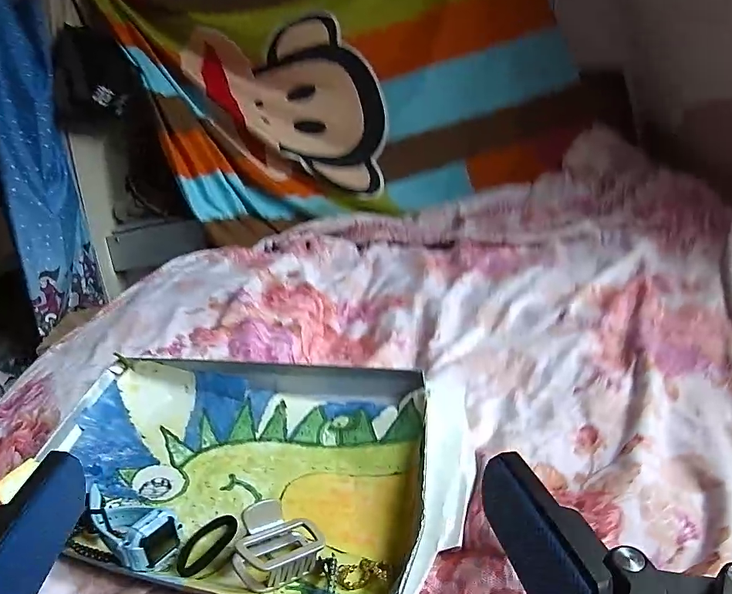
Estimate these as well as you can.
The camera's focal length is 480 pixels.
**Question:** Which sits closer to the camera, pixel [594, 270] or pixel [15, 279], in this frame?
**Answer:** pixel [594, 270]

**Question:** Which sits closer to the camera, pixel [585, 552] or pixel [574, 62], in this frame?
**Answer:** pixel [585, 552]

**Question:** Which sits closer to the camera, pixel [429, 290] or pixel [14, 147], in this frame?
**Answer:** pixel [429, 290]

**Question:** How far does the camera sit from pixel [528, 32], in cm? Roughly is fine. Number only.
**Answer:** 141

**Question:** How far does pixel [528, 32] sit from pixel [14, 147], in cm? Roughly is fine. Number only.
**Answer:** 166

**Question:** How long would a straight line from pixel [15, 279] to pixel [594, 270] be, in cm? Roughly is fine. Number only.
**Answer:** 139

